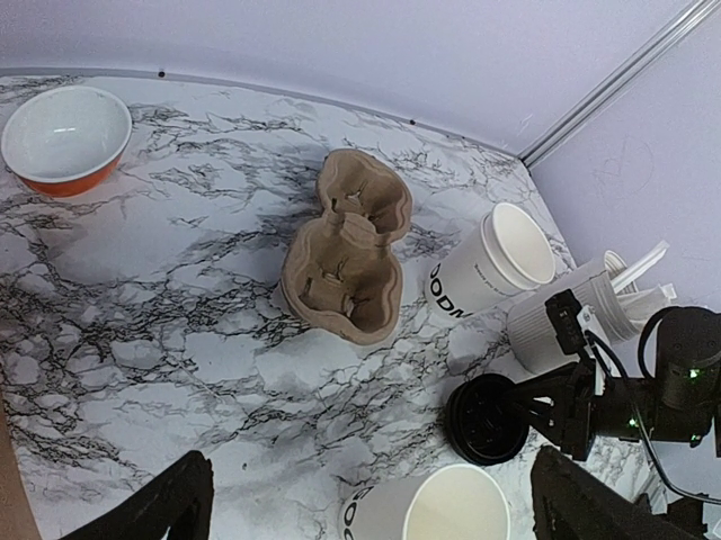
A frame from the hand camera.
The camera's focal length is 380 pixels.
Q: What distance lies between the cup at column 456, row 503 and the tips of the gripper?
a) 18.8 cm
b) 8.6 cm
c) 12.7 cm
A: a
Q: Which way, and how far, should the hand shift sideways to be centered on the bowl at column 65, row 137?
a) 27.6 cm left
b) 27.6 cm right
A: a
Q: If the hand keeps moving straight where it points, how far until the fingertips are level with the bowl at column 65, row 137?
a) 36.1 cm
b) 22.2 cm
c) 13.6 cm
d) 58.9 cm
A: b
